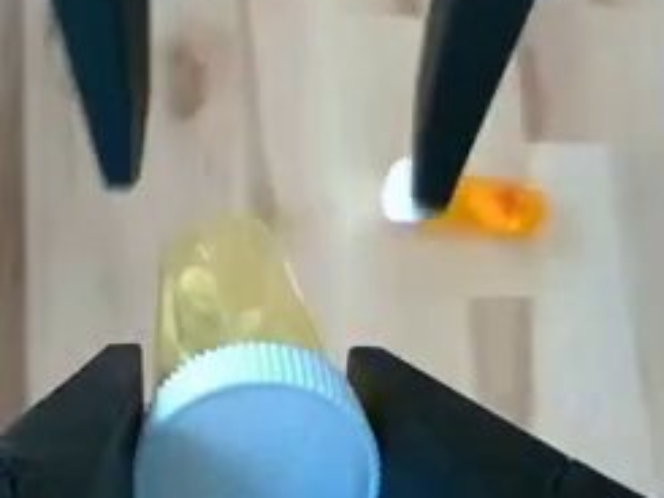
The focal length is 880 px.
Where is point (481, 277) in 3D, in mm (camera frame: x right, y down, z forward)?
(61, 12, 389)

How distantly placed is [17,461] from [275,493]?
1.15 inches

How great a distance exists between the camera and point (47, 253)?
31.8 cm

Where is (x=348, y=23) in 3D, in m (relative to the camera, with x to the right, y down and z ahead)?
(0.006, -0.099, 0.388)

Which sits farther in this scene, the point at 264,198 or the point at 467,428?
the point at 264,198

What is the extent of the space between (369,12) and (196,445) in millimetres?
332

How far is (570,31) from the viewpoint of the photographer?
43.4 centimetres

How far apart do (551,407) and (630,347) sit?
49mm

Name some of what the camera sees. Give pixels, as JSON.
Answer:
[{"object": "clear yellow medicine bottle", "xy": [223, 299]}]

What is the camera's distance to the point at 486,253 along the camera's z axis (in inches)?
15.44

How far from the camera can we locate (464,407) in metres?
0.09

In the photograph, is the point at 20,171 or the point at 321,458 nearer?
the point at 321,458

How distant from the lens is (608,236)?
419 millimetres

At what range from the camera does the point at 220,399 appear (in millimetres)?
86

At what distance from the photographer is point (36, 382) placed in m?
0.31

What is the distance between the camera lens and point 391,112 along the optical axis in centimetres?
38.7

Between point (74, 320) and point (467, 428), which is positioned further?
point (74, 320)
